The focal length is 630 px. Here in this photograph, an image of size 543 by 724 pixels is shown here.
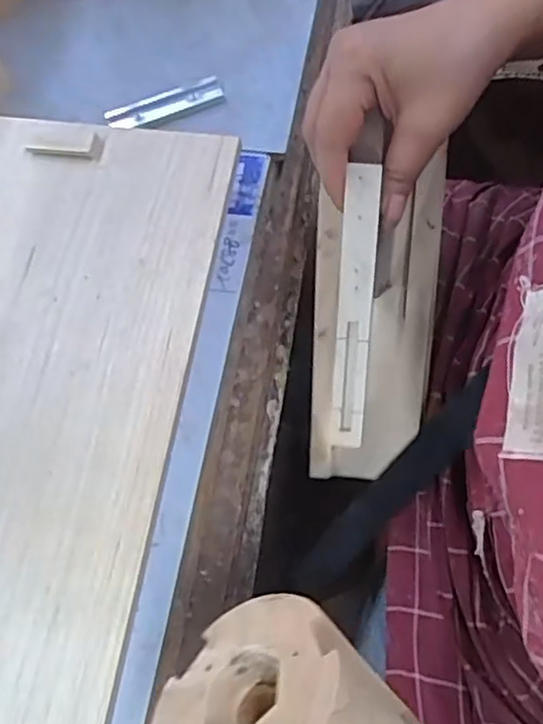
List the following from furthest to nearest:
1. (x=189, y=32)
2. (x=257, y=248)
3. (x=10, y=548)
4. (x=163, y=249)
(x=189, y=32) > (x=257, y=248) > (x=163, y=249) > (x=10, y=548)

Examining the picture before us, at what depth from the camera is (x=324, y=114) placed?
0.311m

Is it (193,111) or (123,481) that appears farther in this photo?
(193,111)

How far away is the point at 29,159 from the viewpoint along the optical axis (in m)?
0.418

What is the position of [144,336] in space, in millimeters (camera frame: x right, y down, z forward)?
(-67, -14, 367)

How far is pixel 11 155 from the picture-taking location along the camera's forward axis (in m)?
0.423

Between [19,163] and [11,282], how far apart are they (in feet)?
0.264

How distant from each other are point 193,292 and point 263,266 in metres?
0.068

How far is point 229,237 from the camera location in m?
0.417

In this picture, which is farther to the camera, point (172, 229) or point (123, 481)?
point (172, 229)

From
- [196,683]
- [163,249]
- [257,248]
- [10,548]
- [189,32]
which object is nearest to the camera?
[196,683]

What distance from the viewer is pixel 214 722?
235mm

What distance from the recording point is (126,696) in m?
0.333

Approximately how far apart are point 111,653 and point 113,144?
29.1 cm

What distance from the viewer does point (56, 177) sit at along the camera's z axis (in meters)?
0.411

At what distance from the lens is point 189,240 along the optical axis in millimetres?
384

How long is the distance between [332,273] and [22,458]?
8.01 inches

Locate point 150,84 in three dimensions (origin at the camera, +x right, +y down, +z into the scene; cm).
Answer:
(-7.9, -18.9, 45.8)

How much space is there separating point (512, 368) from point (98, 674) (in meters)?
0.239

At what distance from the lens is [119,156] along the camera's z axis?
1.344 feet

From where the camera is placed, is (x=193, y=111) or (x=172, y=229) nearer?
(x=172, y=229)

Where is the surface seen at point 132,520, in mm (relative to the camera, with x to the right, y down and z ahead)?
(-67, 80, 334)

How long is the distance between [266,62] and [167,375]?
0.243 m
